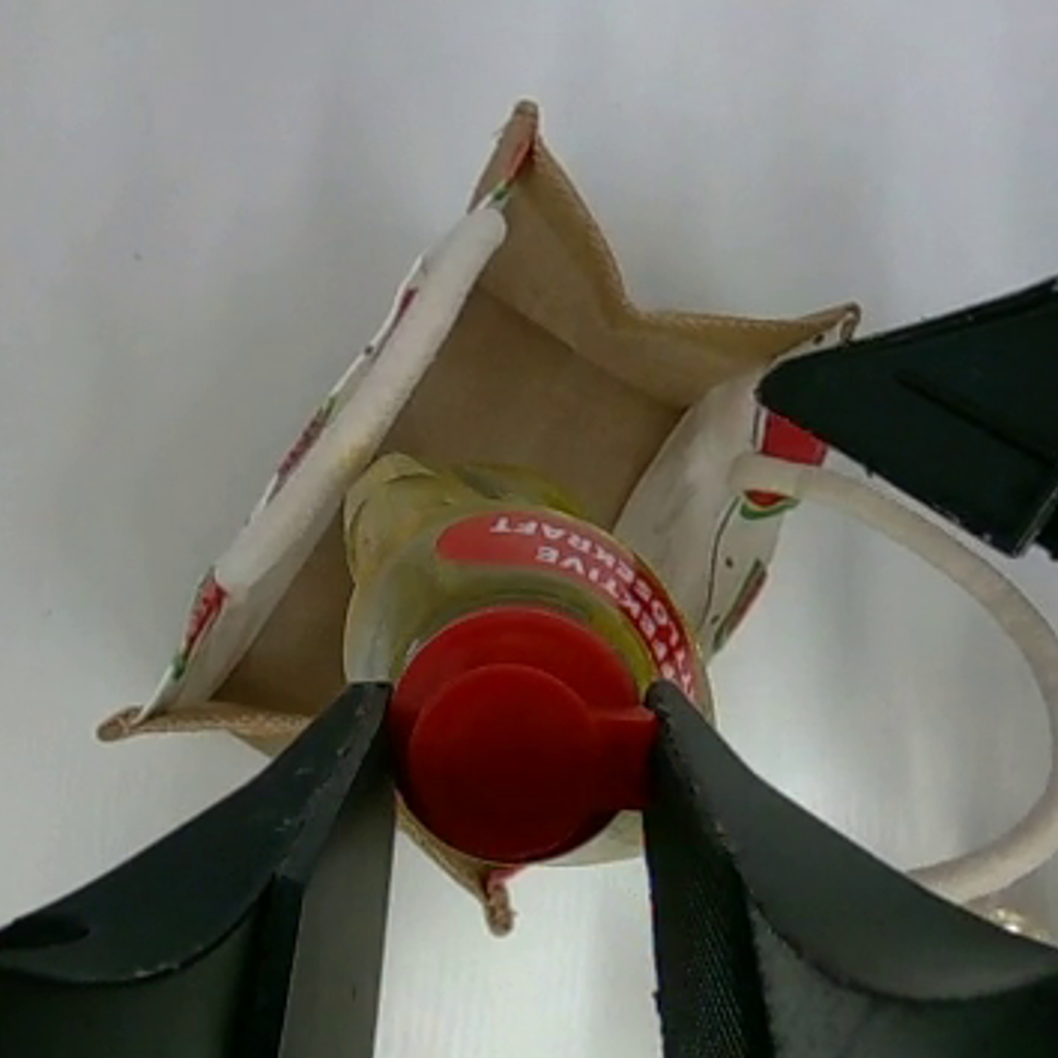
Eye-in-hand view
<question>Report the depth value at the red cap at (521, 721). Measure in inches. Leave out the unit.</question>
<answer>5.1</answer>
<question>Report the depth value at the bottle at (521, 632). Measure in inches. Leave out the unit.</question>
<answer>5.3</answer>
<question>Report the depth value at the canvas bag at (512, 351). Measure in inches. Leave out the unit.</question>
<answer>19.2</answer>
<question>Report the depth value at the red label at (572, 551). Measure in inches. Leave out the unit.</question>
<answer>6.7</answer>
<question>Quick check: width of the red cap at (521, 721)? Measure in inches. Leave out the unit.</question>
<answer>1.1</answer>
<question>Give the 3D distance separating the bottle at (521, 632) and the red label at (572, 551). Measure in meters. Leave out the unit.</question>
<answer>0.037</answer>
